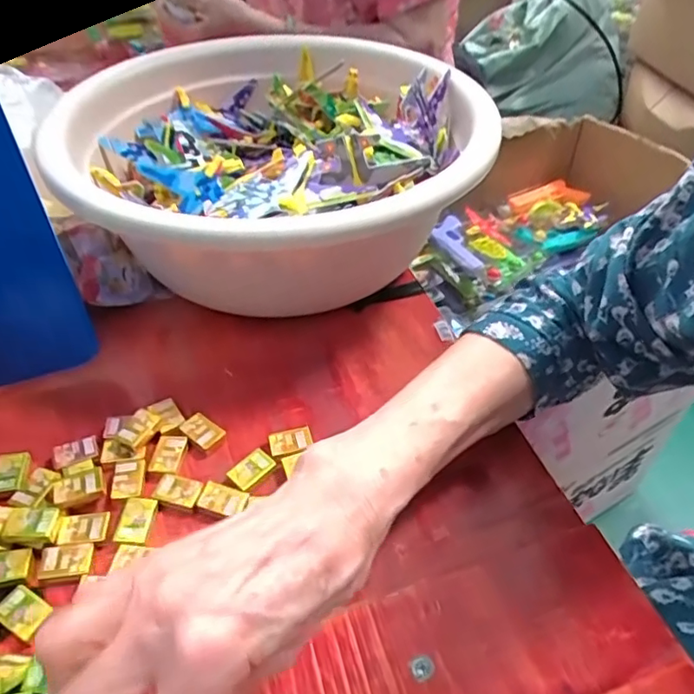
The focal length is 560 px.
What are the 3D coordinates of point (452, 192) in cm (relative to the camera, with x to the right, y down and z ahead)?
(6.4, -9.4, 34.1)

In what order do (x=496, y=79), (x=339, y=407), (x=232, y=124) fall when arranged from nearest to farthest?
(x=339, y=407)
(x=232, y=124)
(x=496, y=79)

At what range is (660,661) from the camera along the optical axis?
0.259m

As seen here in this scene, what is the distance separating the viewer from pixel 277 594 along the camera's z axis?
19.8 centimetres

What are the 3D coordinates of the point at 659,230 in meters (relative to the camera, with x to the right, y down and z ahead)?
(0.150, -0.056, 0.270)

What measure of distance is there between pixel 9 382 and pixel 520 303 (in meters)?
0.327

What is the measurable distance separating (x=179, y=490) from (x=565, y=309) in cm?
23.6

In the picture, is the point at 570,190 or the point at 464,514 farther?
the point at 570,190

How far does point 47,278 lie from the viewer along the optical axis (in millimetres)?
334

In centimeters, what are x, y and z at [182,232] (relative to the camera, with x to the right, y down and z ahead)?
(-8.9, -6.2, 30.2)

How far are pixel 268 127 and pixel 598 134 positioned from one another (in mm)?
619

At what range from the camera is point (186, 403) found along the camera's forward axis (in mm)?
359

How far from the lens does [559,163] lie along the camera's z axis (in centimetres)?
91.4

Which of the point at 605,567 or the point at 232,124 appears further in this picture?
the point at 232,124

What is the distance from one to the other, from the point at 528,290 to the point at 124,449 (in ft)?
0.840

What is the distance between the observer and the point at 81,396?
0.381 meters

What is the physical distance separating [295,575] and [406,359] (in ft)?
0.704

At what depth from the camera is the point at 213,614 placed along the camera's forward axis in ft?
0.602

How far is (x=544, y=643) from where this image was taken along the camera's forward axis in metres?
0.266

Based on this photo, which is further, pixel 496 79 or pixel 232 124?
pixel 496 79

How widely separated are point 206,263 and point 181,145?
0.173 metres

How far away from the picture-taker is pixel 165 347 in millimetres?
408

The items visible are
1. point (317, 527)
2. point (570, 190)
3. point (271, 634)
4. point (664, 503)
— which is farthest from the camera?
point (664, 503)
